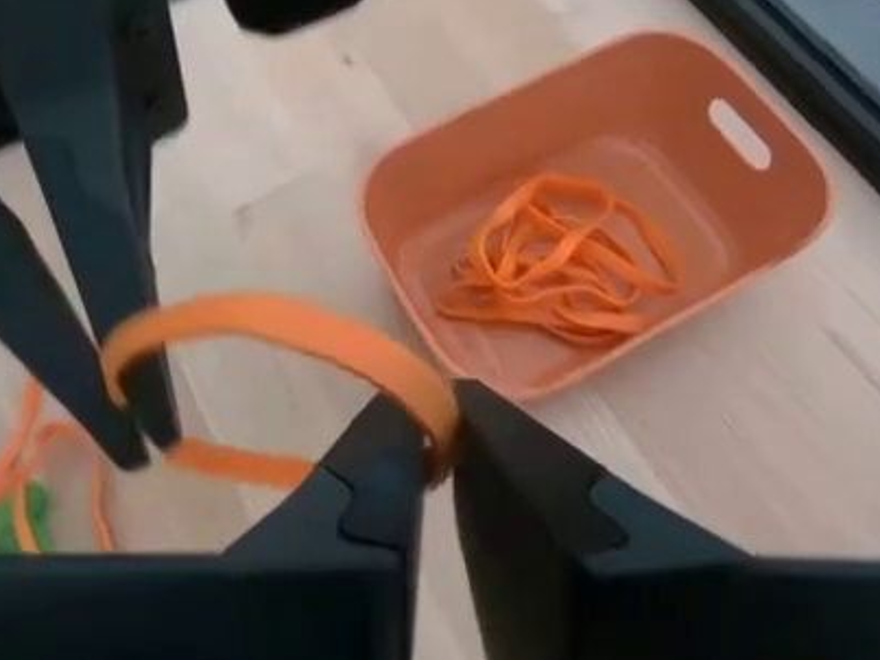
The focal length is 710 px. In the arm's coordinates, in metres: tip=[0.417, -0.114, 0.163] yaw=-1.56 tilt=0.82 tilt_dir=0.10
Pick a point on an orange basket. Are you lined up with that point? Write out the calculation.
Orange basket: pixel (601, 215)
Going straight down, the gripper lands at: (446, 532)
Offset right in the picture ≈ 0.068 m
Offset up in the picture ≈ 0.122 m
Picture right, in the arm's axes = (cos(yaw), sin(yaw)) = (cos(-1.56), sin(-1.56)) = (0.011, -1.000)
Picture up, in the arm's axes = (-sin(yaw), cos(yaw)) = (1.000, 0.011)
Move = offset right · picture right + offset up · picture up = 0.068 · (0.011, -1.000) + 0.122 · (1.000, 0.011) = (0.123, -0.067) m
New position = tip + move = (0.417, -0.114) + (0.123, -0.067) = (0.540, -0.181) m
Length of the move = √(0.123² + (-0.067)²) = 0.140 m
Lined up (within 0.02 m)? 0.140 ≥ 0.02, so no
